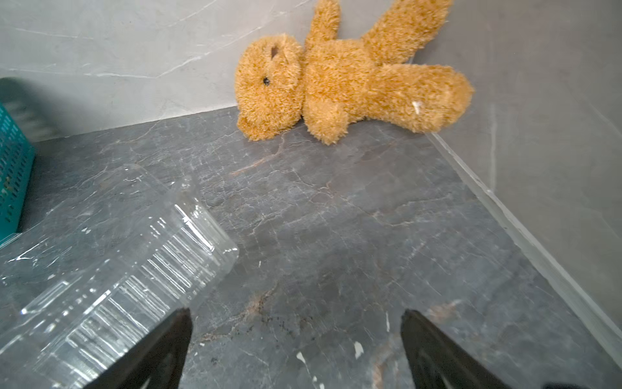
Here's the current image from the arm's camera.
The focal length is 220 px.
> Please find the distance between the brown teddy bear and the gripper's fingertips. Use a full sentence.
The brown teddy bear sits 28.4 cm from the gripper's fingertips.
